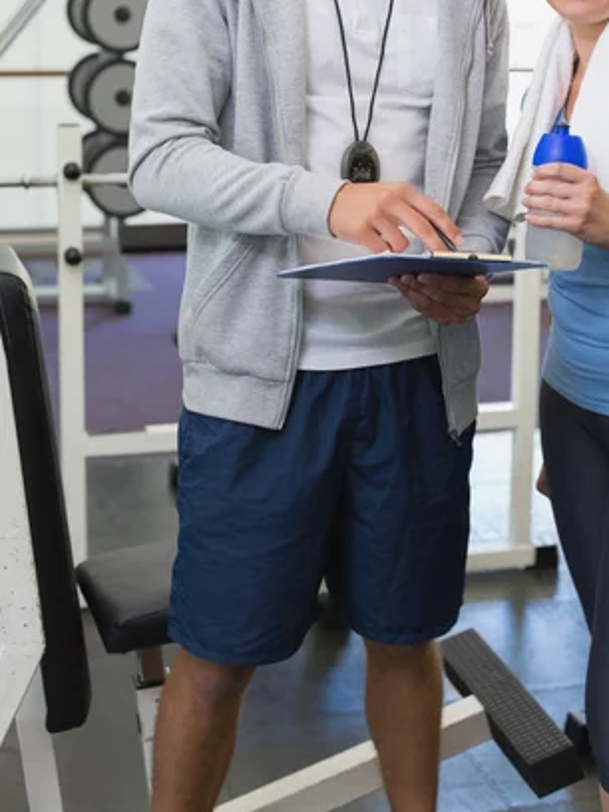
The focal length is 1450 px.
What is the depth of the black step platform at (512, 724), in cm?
234.0
